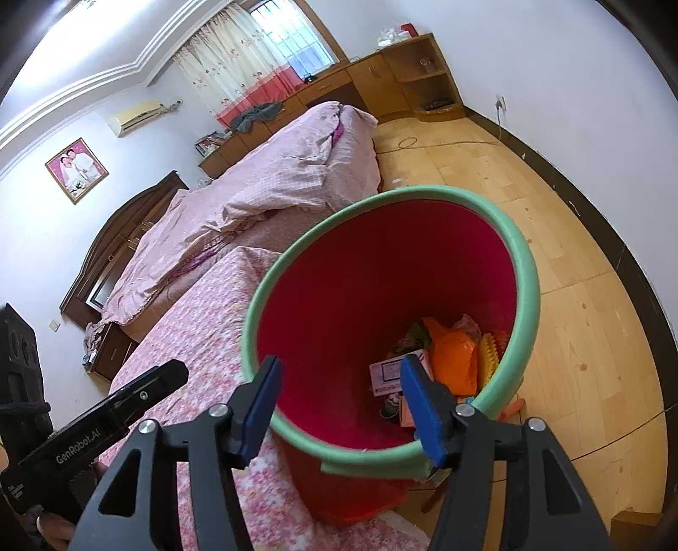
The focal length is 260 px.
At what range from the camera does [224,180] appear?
5.526ft

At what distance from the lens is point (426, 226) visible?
246mm

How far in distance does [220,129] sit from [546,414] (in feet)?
13.593

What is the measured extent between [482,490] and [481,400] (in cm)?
7.5

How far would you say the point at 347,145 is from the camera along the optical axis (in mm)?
986

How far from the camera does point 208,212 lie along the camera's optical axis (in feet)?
3.952

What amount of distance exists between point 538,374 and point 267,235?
0.867m

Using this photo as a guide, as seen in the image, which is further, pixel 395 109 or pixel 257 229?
pixel 395 109

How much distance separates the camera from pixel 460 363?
0.295m

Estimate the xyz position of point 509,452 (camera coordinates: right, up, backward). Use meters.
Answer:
(0.054, -0.050, -0.059)

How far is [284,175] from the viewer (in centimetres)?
68.5

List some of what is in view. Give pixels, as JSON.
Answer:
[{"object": "curtained window", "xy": [271, 46]}, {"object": "wooden floor", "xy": [593, 321]}]

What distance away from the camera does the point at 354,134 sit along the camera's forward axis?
1.201 m

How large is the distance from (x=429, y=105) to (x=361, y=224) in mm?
2395

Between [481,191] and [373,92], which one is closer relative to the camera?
[481,191]

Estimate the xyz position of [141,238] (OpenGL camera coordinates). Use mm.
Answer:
(-1916, 542, -1936)

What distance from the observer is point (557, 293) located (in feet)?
1.936
